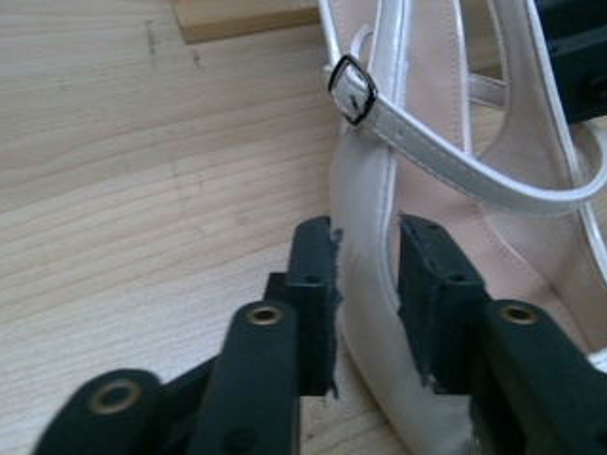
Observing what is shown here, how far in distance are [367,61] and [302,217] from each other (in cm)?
7.1

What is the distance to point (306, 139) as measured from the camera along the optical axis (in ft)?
0.62

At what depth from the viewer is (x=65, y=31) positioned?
0.726ft

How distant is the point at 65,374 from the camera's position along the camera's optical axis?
13.2 cm

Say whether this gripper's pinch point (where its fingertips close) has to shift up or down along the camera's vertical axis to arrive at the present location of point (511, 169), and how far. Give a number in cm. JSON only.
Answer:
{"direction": "up", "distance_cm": 2.7}

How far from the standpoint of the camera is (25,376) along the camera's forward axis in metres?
0.13

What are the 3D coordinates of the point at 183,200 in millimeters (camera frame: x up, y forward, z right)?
(11, 168, -48)

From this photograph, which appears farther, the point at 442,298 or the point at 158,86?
the point at 158,86

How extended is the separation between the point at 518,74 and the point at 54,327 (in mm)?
165

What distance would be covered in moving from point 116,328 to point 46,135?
0.10 meters

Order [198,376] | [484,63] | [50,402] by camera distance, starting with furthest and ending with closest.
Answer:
[484,63] > [50,402] > [198,376]

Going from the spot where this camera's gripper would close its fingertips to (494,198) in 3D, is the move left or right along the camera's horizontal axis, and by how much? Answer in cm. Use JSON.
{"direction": "right", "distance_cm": 3.3}

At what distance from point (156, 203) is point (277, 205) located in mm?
48

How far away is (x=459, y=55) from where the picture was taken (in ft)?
0.45

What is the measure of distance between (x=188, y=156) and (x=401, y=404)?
0.13 m

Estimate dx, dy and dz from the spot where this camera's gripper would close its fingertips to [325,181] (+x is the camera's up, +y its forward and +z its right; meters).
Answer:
(0.027, 0.063, -0.006)

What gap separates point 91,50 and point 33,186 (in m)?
0.09

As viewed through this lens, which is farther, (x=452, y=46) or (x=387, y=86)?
(x=452, y=46)

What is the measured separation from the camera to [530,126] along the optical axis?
0.391 ft

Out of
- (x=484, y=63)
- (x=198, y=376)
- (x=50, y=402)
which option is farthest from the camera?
(x=484, y=63)

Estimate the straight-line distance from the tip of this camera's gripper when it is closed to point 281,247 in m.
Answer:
0.05

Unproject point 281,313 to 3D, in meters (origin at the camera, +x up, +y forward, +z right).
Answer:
(-0.015, 0.071, -0.004)

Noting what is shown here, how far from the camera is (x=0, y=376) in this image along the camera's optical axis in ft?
0.43

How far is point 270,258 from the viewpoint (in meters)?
0.15

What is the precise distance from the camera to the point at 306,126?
0.19 metres

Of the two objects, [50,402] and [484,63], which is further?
[484,63]

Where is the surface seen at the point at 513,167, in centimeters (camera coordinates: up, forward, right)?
(1.9, 13.1, 6.8)
